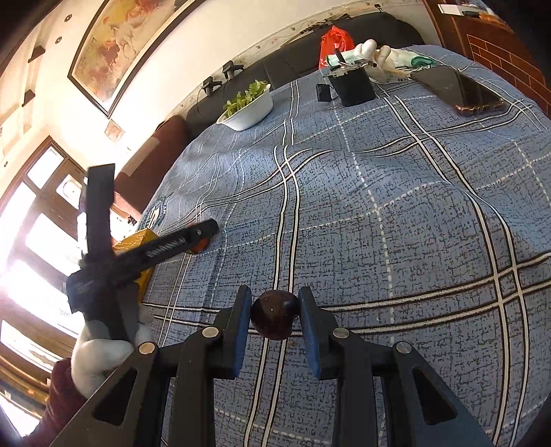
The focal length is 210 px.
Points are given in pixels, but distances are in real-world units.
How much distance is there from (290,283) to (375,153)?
14.2 centimetres

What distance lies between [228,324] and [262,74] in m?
1.477

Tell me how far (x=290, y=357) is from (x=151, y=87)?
86.67 inches

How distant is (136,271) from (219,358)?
10.3 centimetres

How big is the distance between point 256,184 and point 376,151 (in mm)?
147

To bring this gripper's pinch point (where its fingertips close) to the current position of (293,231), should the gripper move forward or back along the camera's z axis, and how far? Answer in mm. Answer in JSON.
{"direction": "forward", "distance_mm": 51}

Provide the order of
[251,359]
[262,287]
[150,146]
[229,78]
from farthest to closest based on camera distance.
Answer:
1. [150,146]
2. [229,78]
3. [262,287]
4. [251,359]

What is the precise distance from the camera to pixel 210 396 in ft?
0.159

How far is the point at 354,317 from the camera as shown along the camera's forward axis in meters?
0.115

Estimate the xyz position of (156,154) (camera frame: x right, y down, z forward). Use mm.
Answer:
(-883, -637, 1367)

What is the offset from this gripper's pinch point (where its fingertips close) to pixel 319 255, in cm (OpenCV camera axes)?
(3.4, -2.3, 2.4)

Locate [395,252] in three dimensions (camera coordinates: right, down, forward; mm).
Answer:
(79, 10, 120)

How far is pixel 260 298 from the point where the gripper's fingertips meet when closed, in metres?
0.020

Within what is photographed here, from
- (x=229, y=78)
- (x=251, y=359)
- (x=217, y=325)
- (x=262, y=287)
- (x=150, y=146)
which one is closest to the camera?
(x=217, y=325)

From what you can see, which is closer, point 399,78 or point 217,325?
point 217,325

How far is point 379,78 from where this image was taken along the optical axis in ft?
0.737

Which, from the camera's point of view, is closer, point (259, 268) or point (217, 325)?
point (217, 325)

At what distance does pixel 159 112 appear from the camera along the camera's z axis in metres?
1.589

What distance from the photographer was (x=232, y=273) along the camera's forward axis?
196 mm

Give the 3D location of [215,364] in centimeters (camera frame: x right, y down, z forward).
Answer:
(-2.0, 4.5, 6.3)

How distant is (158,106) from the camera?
153.2cm

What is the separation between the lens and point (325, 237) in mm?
160

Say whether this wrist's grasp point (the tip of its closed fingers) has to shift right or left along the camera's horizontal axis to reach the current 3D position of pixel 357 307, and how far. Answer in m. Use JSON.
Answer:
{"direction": "right", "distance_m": 0.051}

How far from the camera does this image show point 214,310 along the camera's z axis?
182 millimetres

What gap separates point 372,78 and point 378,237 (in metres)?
0.278

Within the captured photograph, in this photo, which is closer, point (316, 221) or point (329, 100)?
point (316, 221)

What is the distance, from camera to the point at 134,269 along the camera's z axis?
12.9 cm
